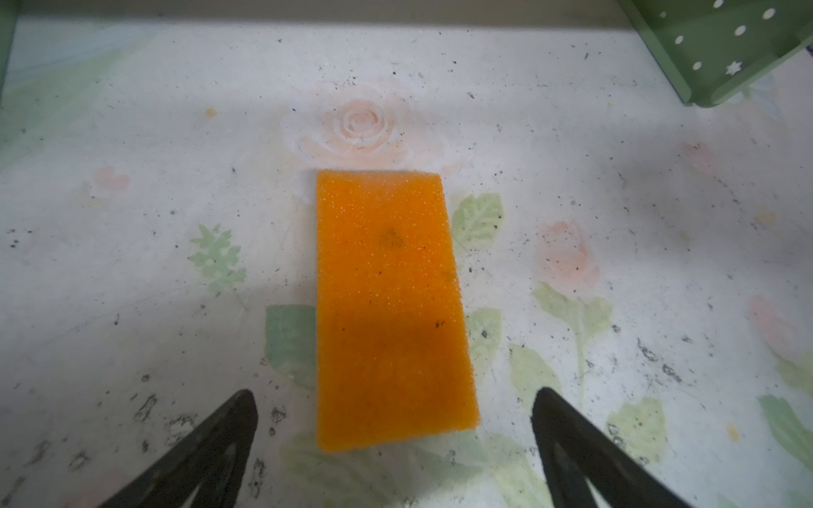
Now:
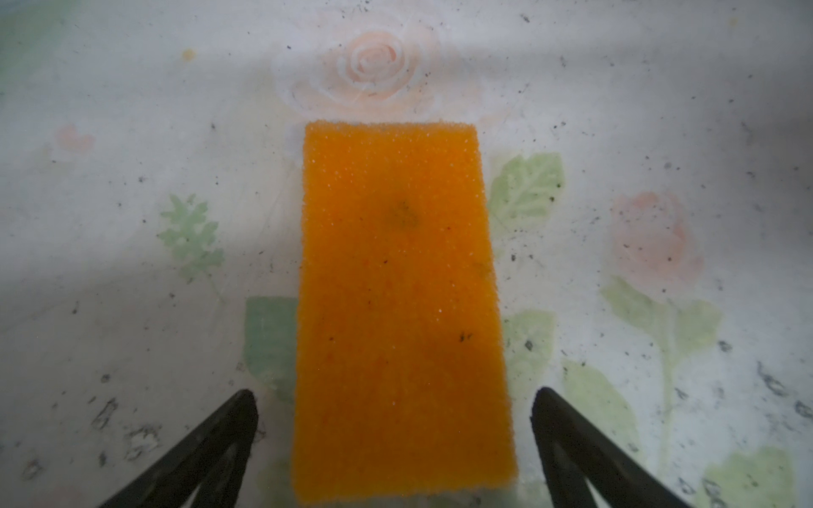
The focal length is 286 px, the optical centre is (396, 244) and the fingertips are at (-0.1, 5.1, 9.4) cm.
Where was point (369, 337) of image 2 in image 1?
[371, 327]
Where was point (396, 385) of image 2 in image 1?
[392, 361]
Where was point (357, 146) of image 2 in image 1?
[356, 188]
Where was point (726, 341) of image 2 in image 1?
[616, 325]
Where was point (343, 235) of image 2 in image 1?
[348, 253]
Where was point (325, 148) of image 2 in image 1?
[333, 190]
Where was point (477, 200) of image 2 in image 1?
[443, 227]
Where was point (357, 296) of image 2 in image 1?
[361, 298]
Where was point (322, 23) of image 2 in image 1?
[320, 92]
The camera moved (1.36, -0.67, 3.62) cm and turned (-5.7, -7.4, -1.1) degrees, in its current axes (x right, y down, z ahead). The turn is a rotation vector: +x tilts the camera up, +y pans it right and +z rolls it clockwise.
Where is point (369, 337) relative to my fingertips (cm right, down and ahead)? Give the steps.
Match in image 1: (371, 327)
Lens distortion: small
With the camera's turn undone = (371, 327) rotated by (5.7, 7.4, 1.1) degrees = (407, 297)
Shift in y = 297 - 337 = -40 px
Pixels from centre = 297 - 244 = 53 px
Depth = (focal length * move down - pixels from centre * move ahead) / shift = (286 * (-0.67) - 53 * 3.62) / (-40) = (-191.62 - 191.86) / (-40) = -383.48 / (-40) = 9.6 cm
Right of the camera ~ -0.9 cm
Down from the camera ~ 2.9 cm
Offset = (right, down, depth) - fingertips = (-0.9, 2.9, 9.6) - (-0.1, 5.1, 9.4) = (-0.8, -2.2, 0.2) cm
Between the fingers? no
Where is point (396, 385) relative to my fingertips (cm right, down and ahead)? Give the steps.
Match in image 1: (392, 361)
Lens distortion: small
With the camera's turn undone = (392, 361) rotated by (5.7, 7.4, 1.1) degrees = (427, 330)
Shift in y = 330 - 385 = -55 px
Pixels from centre = 330 - 244 = 86 px
Depth = (focal length * move down - pixels from centre * move ahead) / shift = (286 * (-0.67) - 86 * 3.62) / (-55) = (-191.62 - 311.32) / (-55) = -502.94 / (-55) = 9.1 cm
Right of the camera ~ 0.0 cm
Down from the camera ~ 4.2 cm
Offset = (right, down, depth) - fingertips = (0.0, 4.2, 9.1) - (-0.1, 5.1, 9.4) = (0.1, -0.9, -0.3) cm
Between the fingers? yes
